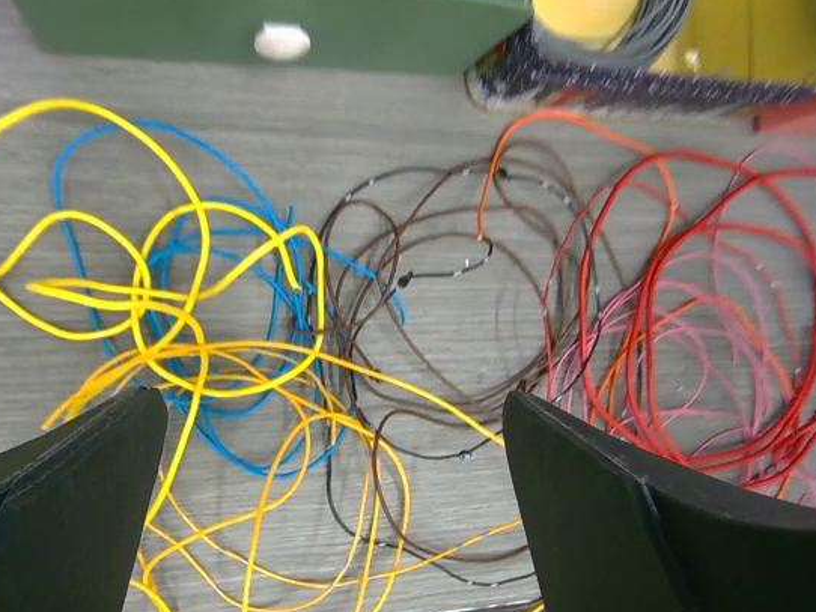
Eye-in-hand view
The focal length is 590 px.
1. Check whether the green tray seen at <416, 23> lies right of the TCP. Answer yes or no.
Yes
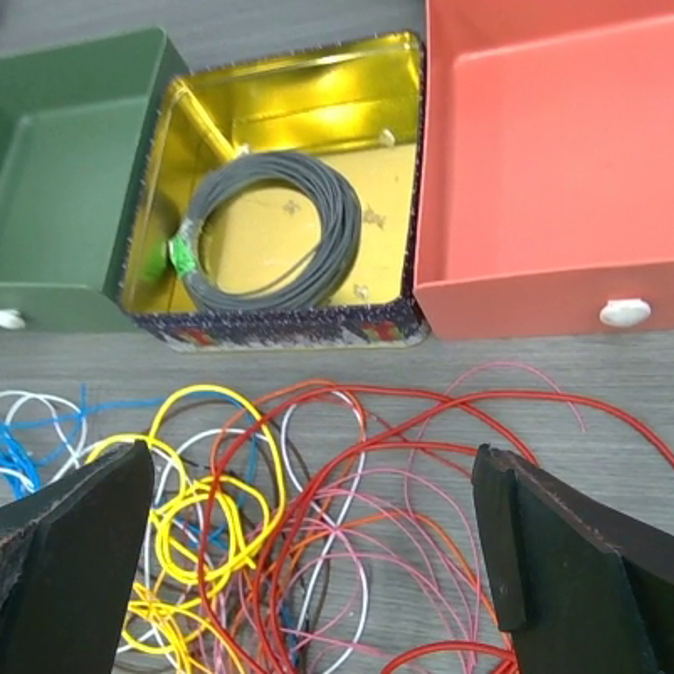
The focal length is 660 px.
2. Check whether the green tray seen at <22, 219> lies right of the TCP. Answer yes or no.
No
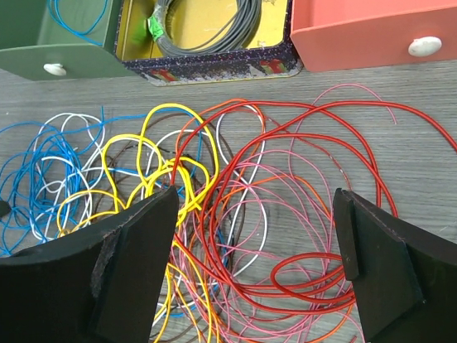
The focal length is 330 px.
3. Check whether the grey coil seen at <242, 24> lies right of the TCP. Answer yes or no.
No
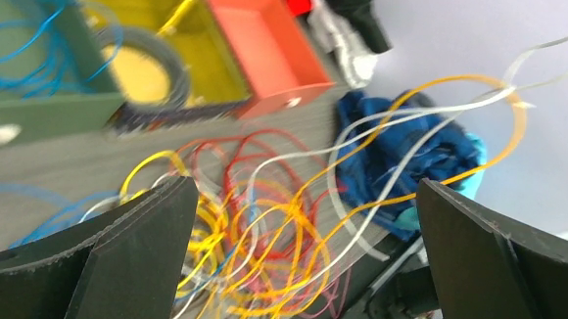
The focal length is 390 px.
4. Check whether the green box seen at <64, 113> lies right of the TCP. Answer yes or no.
No
